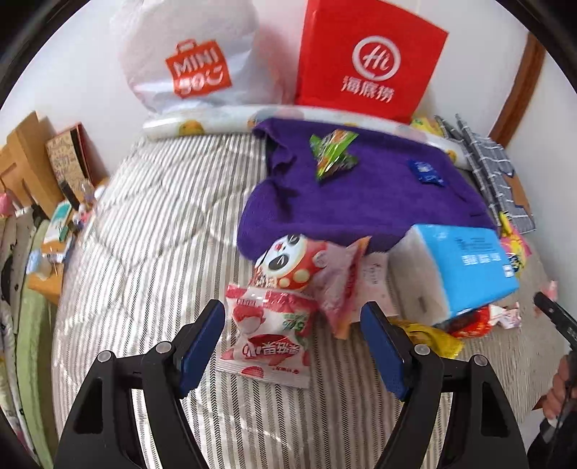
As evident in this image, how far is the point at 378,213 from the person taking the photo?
246mm

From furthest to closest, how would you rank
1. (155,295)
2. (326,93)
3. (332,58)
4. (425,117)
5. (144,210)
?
(425,117) > (326,93) > (332,58) > (144,210) > (155,295)

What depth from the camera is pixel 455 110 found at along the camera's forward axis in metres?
0.417

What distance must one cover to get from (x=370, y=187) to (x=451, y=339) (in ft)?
0.677

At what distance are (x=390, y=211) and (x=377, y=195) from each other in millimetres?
29

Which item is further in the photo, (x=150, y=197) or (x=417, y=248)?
(x=150, y=197)

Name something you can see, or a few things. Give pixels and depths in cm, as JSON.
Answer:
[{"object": "purple towel", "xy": [361, 202], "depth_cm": 25.1}, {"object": "blue packet", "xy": [426, 172], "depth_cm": 29.9}, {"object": "panda-print bag", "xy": [289, 262], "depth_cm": 14.3}, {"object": "yellow packet", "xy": [429, 336], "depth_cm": 11.7}, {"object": "red-and-white strawberry packet", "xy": [271, 339], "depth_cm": 13.4}, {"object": "blue tissue pack", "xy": [465, 267], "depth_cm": 14.8}]

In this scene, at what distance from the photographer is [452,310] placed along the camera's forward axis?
0.423ft

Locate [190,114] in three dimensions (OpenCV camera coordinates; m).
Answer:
(-0.152, -0.195, 0.265)

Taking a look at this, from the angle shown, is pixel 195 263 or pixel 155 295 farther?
pixel 195 263

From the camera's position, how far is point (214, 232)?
0.685ft

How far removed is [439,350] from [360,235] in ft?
0.375

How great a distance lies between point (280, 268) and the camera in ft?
0.477

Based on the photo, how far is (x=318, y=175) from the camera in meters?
0.249

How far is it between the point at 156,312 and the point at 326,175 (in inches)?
8.96

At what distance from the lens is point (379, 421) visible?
12.7cm

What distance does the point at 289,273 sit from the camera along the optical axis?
0.466 ft

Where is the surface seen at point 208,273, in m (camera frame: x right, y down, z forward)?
(-0.073, 0.024, 0.184)
